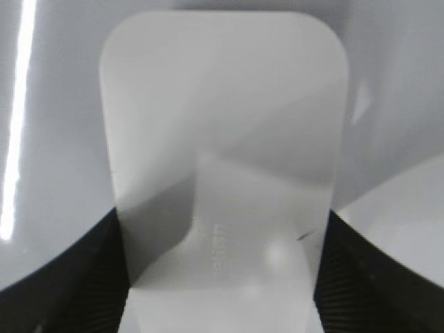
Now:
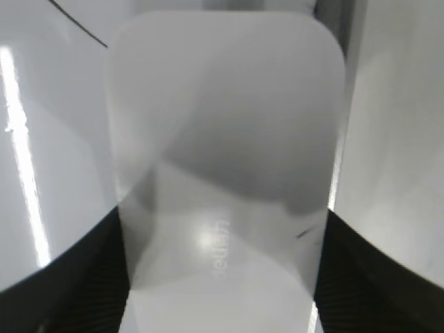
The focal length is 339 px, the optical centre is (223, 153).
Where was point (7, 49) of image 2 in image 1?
out of view
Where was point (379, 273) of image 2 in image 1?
on the gripper
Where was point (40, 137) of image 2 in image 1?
out of view
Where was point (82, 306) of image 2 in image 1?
on the gripper
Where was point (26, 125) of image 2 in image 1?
out of view
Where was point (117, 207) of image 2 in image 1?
on the gripper
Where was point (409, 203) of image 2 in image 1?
out of view
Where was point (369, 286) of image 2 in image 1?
on the gripper
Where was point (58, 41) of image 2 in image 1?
out of view
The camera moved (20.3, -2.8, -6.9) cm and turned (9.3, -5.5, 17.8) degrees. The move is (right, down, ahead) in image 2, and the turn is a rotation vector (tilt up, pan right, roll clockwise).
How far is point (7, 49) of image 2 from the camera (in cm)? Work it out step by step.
Same point in image 1: out of view, so can't triangulate
Estimated depth ≈ 13.8 cm
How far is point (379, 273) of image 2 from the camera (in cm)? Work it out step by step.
Same point in image 1: it moves with the camera, so can't triangulate
Estimated depth ≈ 7.6 cm
